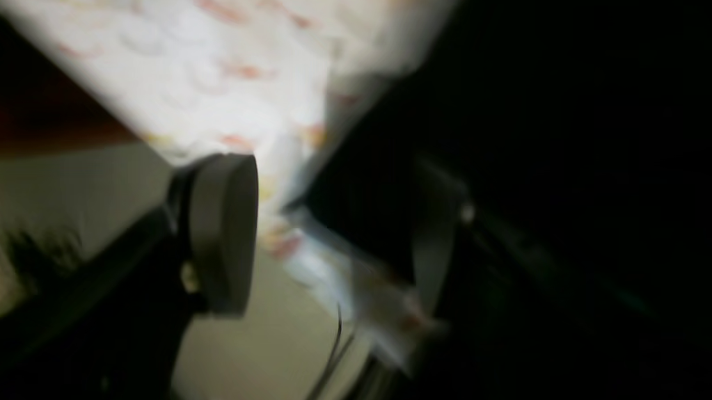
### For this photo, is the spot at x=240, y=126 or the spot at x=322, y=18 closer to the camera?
the spot at x=322, y=18

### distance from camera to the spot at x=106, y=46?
0.193 m

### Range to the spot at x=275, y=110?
0.174 m

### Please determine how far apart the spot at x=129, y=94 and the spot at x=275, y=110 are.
0.089 m

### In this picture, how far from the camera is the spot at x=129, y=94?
0.198 m

